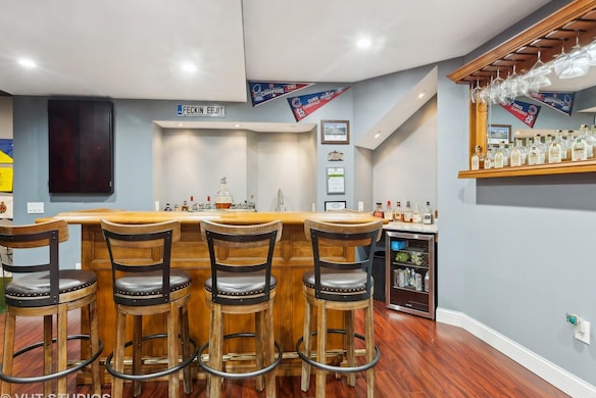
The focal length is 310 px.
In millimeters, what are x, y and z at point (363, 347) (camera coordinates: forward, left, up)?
(2599, -547, -1238)

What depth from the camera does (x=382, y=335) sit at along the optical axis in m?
2.93

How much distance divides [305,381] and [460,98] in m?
2.93

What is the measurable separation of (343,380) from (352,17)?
275cm

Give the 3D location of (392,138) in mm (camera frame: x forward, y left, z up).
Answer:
(4400, -1312, 845)

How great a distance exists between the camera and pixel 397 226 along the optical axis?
359 centimetres

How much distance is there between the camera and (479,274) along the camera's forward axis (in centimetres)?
294

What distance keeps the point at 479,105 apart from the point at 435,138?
988 millimetres

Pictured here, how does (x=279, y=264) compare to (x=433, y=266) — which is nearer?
(x=279, y=264)

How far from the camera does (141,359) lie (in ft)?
6.52

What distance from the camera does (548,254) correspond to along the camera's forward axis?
229 cm

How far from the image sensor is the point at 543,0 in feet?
7.65

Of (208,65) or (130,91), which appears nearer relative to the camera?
(208,65)

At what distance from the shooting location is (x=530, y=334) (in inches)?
95.0

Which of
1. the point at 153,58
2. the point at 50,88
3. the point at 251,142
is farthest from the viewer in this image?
the point at 251,142

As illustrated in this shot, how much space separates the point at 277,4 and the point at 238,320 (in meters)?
2.32

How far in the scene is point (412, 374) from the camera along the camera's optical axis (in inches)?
90.1

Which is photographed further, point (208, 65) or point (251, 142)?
point (251, 142)

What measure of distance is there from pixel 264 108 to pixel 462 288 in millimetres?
3168

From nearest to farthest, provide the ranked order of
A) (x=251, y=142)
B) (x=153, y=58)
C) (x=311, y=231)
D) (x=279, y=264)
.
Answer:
(x=311, y=231), (x=279, y=264), (x=153, y=58), (x=251, y=142)

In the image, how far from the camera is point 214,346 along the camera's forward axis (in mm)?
1672

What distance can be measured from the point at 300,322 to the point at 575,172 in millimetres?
2085

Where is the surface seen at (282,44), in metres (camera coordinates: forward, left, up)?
(2.99, 0.15, 1.47)
